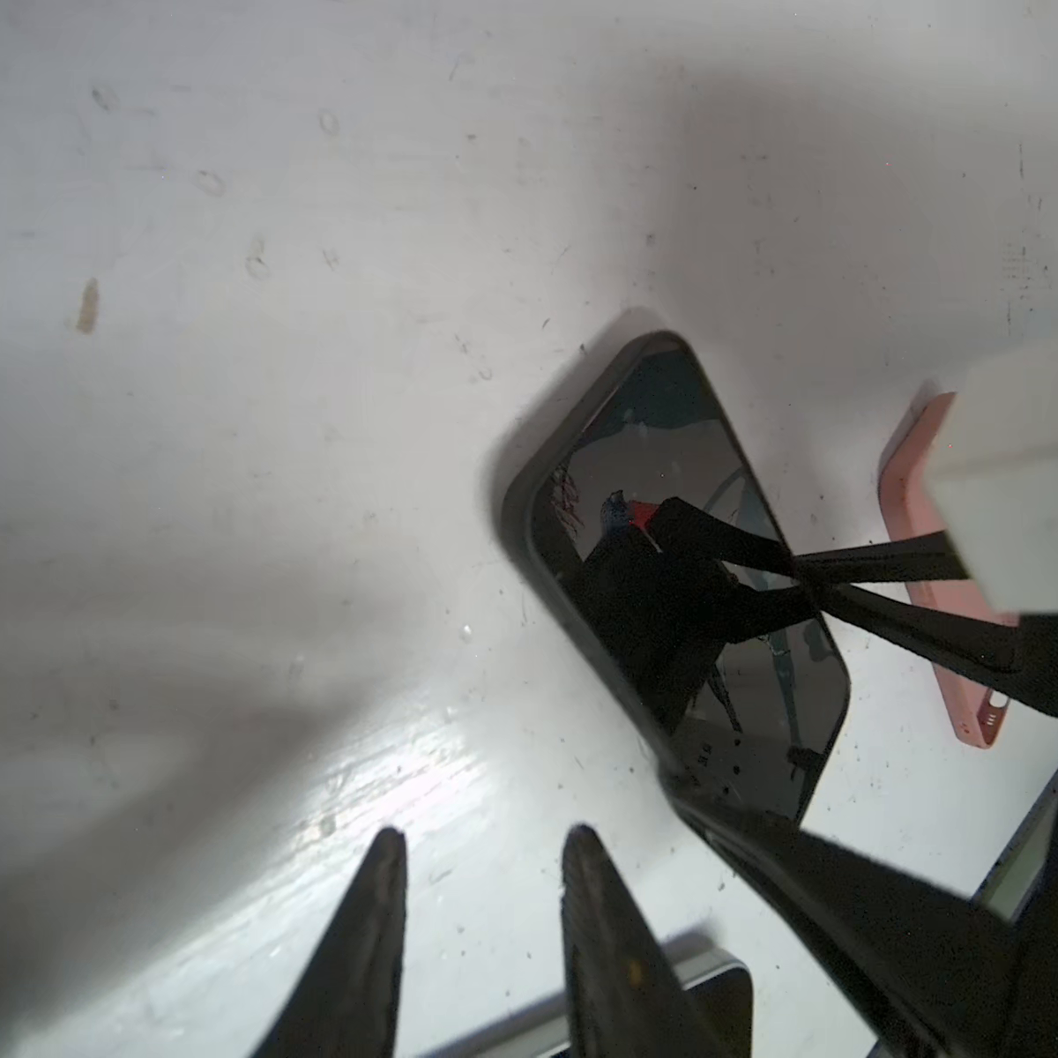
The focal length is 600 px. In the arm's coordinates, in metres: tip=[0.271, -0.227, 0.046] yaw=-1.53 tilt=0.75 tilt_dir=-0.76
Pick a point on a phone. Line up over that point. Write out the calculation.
Phone: at (736, 711)
Where the gripper would land: (382, 783)
Gap right in the picture ≈ 0.106 m
Gap up in the picture ≈ -0.001 m
Picture right, in the arm's axes = (cos(yaw), sin(yaw)) = (cos(-1.53), sin(-1.53)) = (0.041, -0.999)
Picture up, in the arm's axes = (-sin(yaw), cos(yaw)) = (0.999, 0.041)
Move = gap right · picture right + gap up · picture up = 0.106 · (0.041, -0.999) + (-0.001) · (0.999, 0.041) = (0.003, -0.106) m
Target = tip + move = (0.271, -0.227) + (0.003, -0.106) = (0.274, -0.333) m
Length of the move = √(0.003² + (-0.106)²) = 0.106 m
Lined up before moving (within 0.02 m)? 0.106 ≥ 0.02, so no
